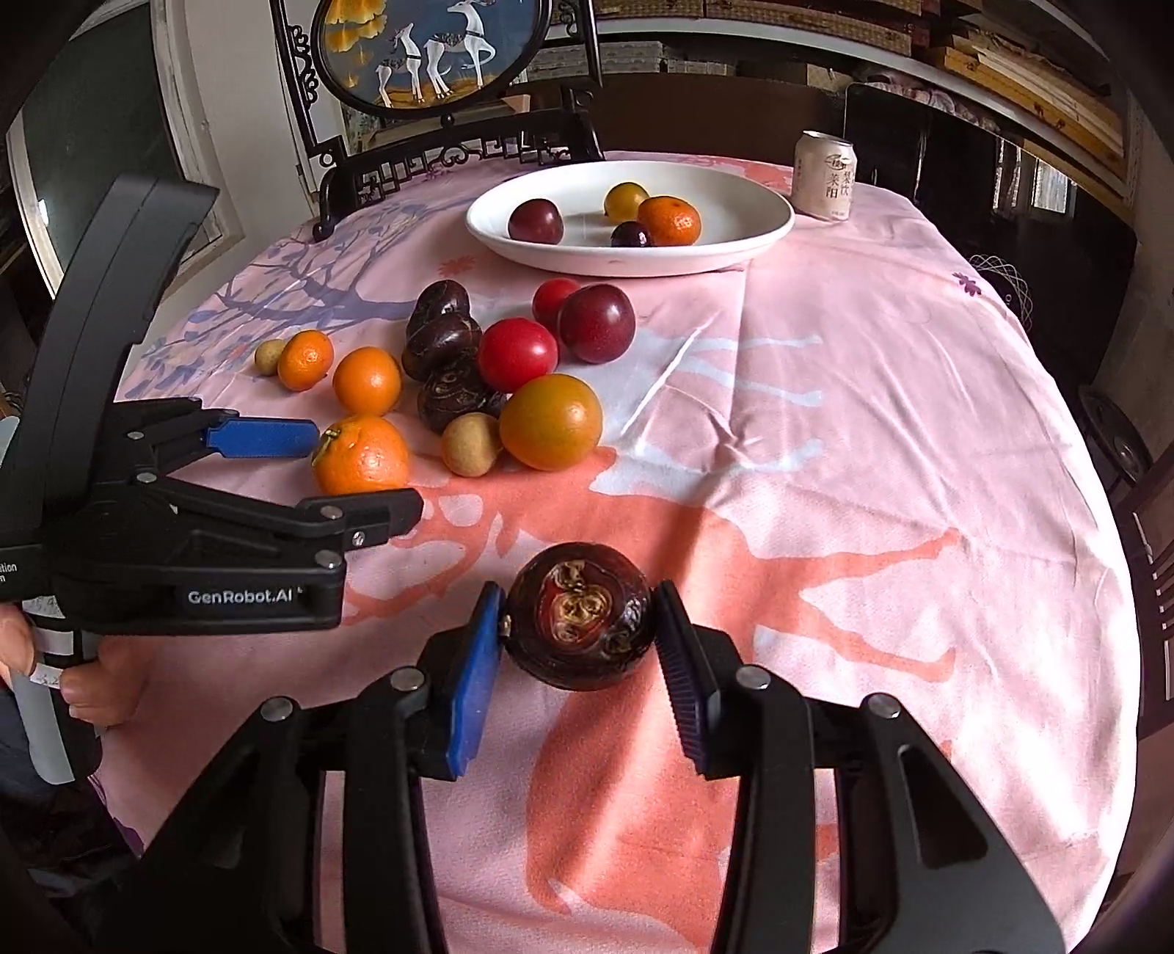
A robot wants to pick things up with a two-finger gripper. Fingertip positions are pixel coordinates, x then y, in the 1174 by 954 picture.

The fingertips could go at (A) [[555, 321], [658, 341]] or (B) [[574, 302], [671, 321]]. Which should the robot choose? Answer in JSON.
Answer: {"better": "A", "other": "slips"}

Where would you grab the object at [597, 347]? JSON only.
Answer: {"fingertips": [[533, 327], [669, 352]]}

